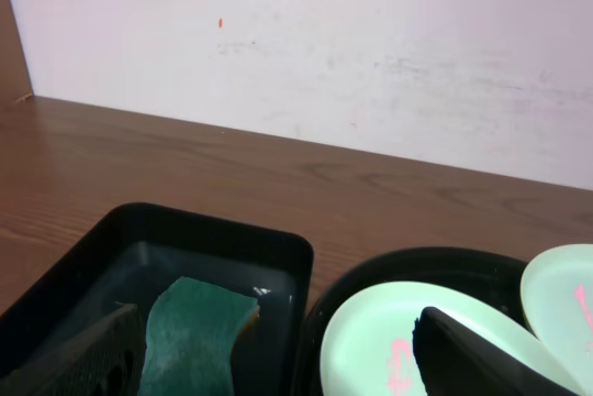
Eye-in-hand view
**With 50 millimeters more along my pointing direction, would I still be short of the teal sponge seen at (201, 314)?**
yes

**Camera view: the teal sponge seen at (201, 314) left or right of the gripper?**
left

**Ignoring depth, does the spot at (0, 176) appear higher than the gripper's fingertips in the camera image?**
yes

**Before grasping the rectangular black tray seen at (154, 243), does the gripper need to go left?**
yes

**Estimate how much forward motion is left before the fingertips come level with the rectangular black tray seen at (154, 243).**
about 22.3 centimeters

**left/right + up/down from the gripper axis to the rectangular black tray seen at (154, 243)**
left 12.3 centimeters and down 12.0 centimeters

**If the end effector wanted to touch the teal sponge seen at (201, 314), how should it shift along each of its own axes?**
left 5.5 centimeters, down 11.1 centimeters and forward 11.9 centimeters

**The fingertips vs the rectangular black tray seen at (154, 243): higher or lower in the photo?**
lower

